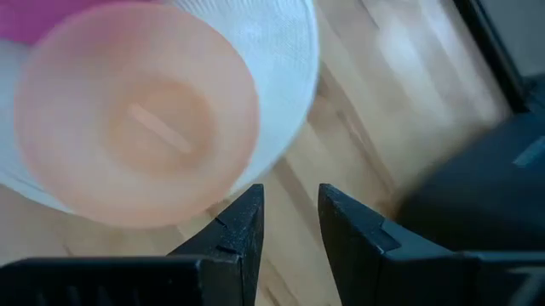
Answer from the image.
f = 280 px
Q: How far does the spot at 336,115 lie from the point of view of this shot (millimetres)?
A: Estimated at 335 mm.
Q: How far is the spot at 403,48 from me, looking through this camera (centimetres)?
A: Looks like 36.2 cm.
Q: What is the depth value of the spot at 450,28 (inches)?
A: About 15.1 in.
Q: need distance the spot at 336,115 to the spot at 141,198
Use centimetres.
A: Roughly 23.4 cm.
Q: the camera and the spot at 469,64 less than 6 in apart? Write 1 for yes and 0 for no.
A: 0
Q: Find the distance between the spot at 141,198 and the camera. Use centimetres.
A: I'd say 26.3 cm.
